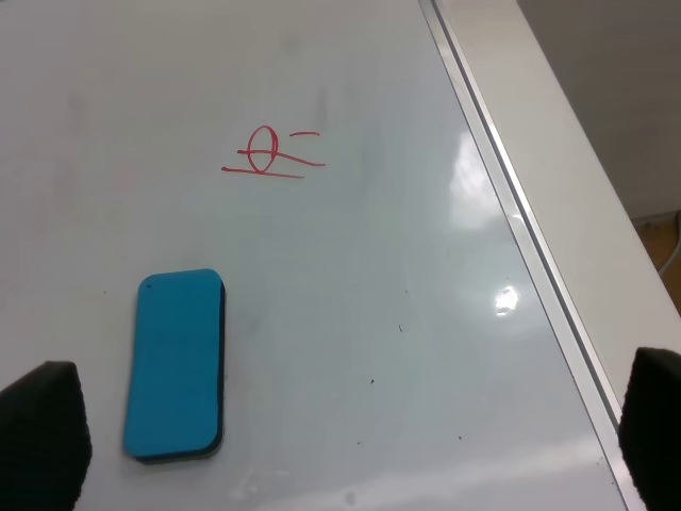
- Roughly how far is the point at (476, 199) from the point at (447, 228) in the actual scene, in mm? Roughly is fine. Say it as you would aloud.
- thirty-three millimetres
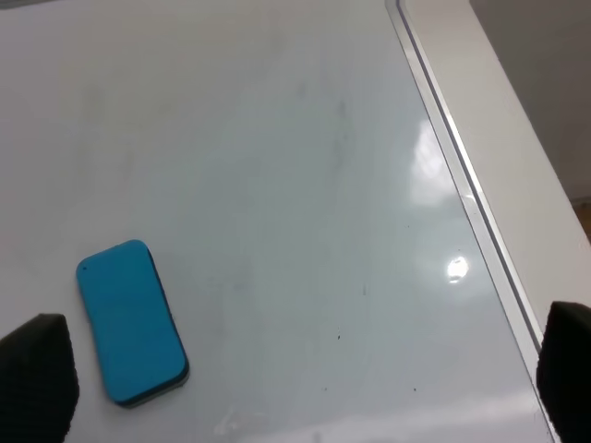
- Roughly how far is the point at (149, 196) from the point at (230, 148) in the actual scene, in mm? Roughly is fine. Say it as you would aloud.
- eighty-one millimetres
